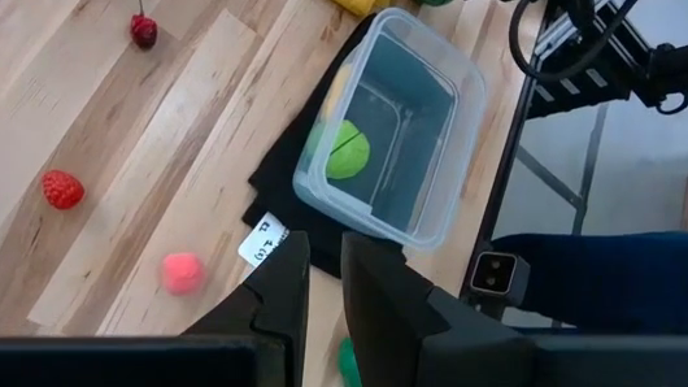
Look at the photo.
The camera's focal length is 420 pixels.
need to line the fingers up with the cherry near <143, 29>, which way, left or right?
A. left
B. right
A

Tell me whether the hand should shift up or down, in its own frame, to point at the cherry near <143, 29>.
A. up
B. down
A

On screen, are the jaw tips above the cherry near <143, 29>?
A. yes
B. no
B

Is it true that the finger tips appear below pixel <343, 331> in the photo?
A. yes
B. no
B

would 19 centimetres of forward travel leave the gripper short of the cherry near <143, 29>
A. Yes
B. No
A

